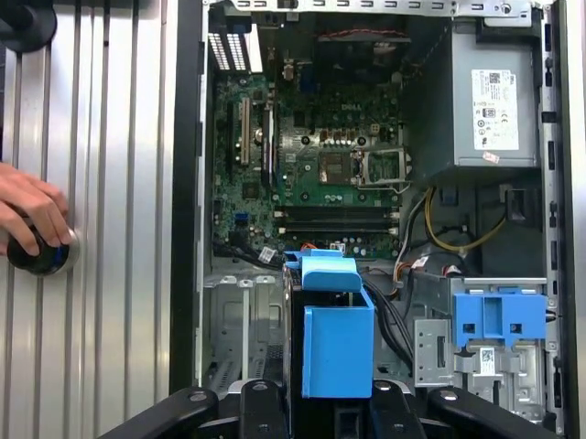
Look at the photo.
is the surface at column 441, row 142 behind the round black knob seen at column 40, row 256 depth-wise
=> no
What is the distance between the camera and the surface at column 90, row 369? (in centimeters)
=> 48.1 centimeters
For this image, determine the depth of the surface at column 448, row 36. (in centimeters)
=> 35.2 centimeters
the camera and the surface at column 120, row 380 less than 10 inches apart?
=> no
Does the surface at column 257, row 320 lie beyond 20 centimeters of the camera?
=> yes
